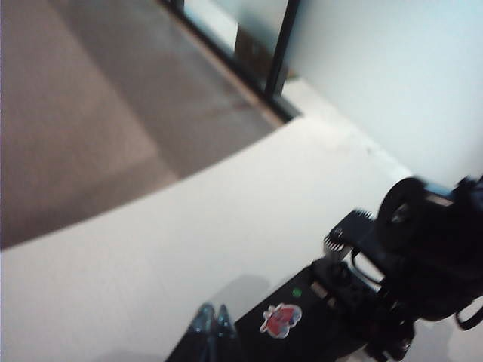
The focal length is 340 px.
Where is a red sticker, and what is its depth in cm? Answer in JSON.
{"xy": [281, 318], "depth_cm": 37.9}
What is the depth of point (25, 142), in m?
1.44
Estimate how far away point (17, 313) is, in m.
0.35
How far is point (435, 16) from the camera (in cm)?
113.1
